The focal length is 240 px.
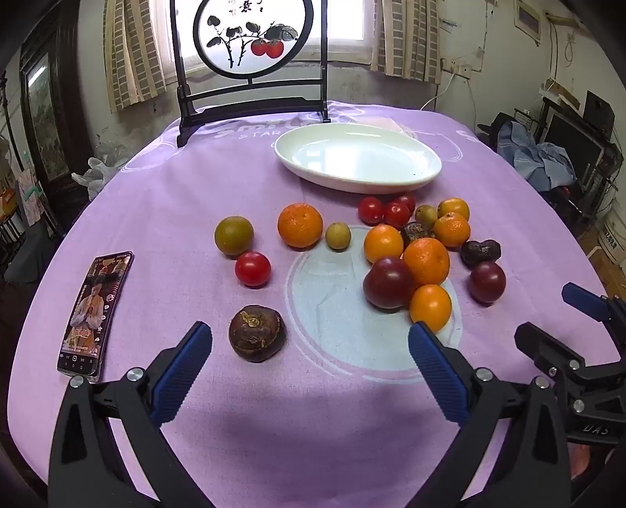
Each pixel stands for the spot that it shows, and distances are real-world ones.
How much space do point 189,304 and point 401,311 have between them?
0.602 feet

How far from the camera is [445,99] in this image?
915 millimetres

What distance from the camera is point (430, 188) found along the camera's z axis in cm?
31.3

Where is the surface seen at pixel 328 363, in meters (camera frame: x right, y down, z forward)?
(0.014, 0.076, 0.159)

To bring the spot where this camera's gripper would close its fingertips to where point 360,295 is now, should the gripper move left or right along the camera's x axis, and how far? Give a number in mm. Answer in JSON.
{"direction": "right", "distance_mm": 44}

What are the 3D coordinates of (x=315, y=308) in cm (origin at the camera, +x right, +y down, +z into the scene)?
(0.5, 4.1, 19.1)

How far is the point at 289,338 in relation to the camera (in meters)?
0.174

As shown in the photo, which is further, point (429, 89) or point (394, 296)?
point (429, 89)

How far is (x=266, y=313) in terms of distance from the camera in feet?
0.551

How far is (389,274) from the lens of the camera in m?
0.171

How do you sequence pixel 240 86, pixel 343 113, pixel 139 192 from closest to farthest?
pixel 139 192
pixel 240 86
pixel 343 113

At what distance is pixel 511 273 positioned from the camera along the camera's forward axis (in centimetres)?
20.4

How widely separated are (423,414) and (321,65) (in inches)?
23.78

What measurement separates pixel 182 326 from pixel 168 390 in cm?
12.8

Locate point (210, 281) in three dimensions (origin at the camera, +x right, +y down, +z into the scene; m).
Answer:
(-0.091, 0.023, 0.209)

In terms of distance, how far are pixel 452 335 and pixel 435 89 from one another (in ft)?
4.215

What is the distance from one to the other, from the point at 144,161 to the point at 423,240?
0.525 m

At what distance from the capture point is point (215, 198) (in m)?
0.297

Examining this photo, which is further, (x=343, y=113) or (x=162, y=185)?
(x=343, y=113)

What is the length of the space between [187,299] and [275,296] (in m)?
0.082

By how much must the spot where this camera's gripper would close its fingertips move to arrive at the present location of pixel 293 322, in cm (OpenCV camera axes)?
(-1.2, 1.6, 5.2)

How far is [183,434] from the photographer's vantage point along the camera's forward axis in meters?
0.118

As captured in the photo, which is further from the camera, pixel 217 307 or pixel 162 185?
pixel 162 185

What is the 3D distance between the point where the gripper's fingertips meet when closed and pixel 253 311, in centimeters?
5.7

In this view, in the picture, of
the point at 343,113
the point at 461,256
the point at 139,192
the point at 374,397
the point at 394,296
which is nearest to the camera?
the point at 374,397

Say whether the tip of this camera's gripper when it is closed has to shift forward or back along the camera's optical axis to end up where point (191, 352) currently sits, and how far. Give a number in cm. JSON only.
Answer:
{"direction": "back", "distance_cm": 4.5}

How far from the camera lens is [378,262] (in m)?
0.180
